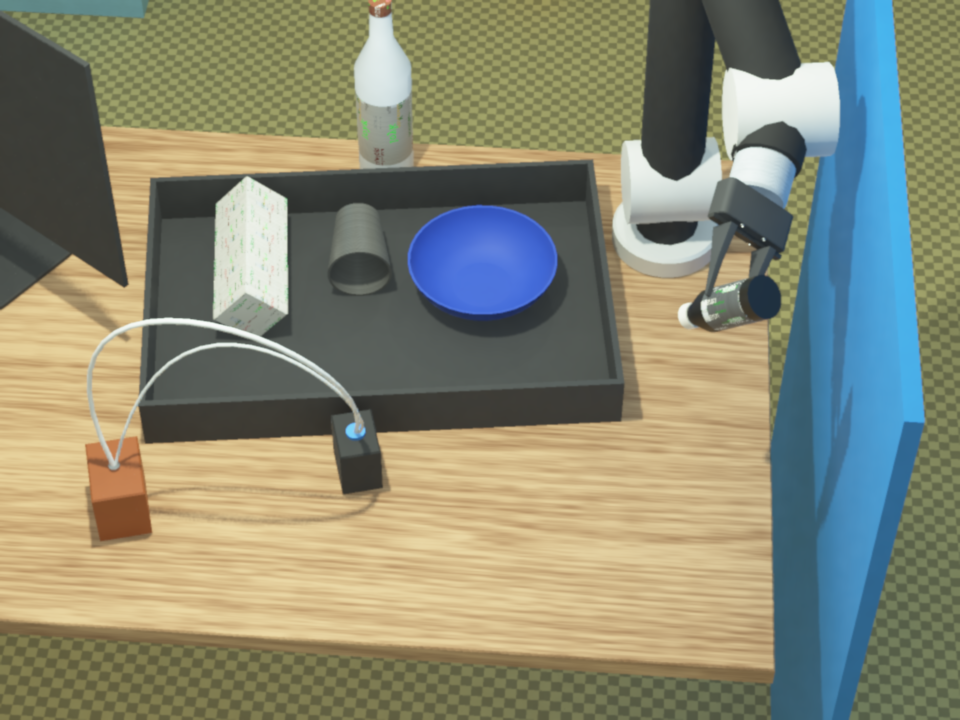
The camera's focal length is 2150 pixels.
[request] The bottle near [383, 95] nearer to the lens than the spot at pixel [636, 23]?
[reply] yes
[request] In terms of distance to the camera, which is greater: the spot at pixel [836, 457] or the spot at pixel [924, 562]?
[reply] the spot at pixel [924, 562]
[request] Not the pixel distance, the real one: how far is the box near [250, 258] from the spot at pixel [636, 23], in m?
[reply] 1.7 m
[request] What depth would a depth sensor at the camera report for the bowl near [482, 262], in m?
[reply] 2.9 m
